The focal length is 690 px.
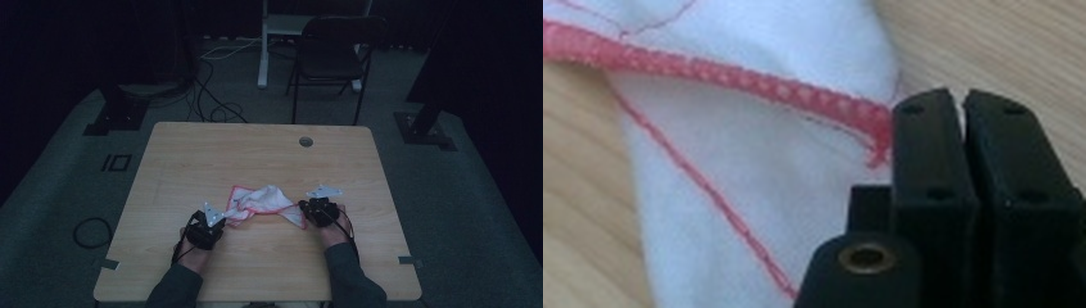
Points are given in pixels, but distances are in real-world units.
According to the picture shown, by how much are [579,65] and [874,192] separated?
8.8 cm

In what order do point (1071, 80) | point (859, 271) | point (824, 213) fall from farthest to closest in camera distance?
point (1071, 80), point (824, 213), point (859, 271)

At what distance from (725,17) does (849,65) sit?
1.29 inches

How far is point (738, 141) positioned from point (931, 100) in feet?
0.13

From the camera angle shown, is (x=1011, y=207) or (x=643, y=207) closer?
(x=1011, y=207)

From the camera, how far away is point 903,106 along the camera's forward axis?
100mm

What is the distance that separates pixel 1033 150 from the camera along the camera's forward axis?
3.37 inches

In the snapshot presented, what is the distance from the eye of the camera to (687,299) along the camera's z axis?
4.27 inches

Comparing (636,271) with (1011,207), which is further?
(636,271)

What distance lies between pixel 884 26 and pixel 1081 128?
0.05m

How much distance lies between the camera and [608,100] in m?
0.15

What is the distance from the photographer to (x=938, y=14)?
0.16 m

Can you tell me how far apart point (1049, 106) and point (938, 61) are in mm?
26

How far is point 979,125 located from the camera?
0.09 m

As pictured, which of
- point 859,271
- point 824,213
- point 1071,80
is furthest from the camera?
point 1071,80

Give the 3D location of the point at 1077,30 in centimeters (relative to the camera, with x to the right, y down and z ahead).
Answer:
(6.0, -2.8, 15.1)

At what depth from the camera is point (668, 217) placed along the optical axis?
121 mm

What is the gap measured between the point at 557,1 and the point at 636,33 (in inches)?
0.87

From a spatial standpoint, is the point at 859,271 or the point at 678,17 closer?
the point at 859,271

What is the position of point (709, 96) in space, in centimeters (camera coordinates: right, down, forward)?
(-1.9, -1.1, 13.1)

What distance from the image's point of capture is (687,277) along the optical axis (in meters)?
0.11

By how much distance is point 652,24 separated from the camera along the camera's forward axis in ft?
0.49

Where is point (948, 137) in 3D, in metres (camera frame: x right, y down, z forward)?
(0.018, -0.002, 0.090)
